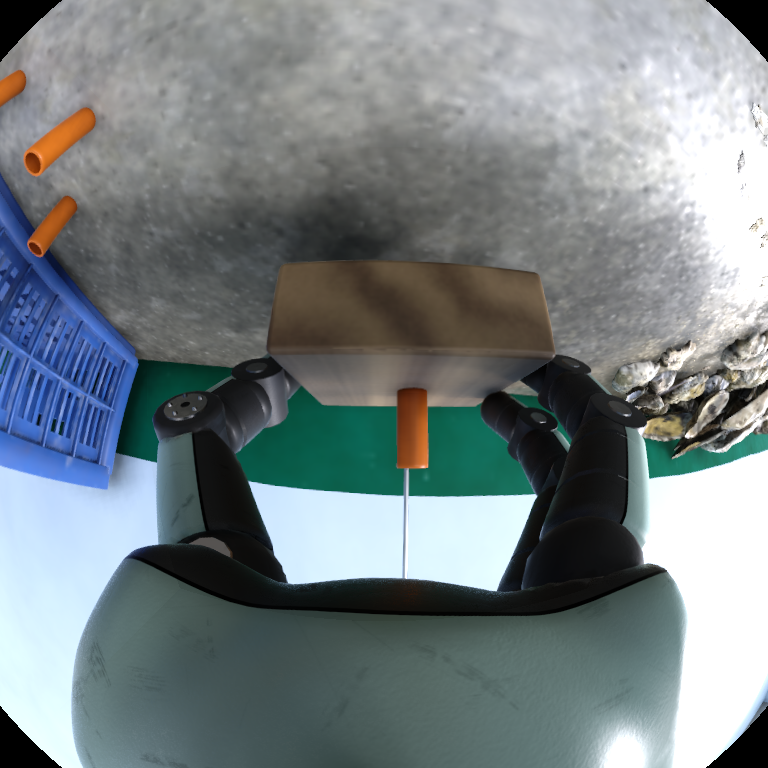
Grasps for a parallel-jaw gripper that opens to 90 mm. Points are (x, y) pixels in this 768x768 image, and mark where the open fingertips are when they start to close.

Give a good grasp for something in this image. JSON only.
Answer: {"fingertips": [[61, 100], [88, 155]]}

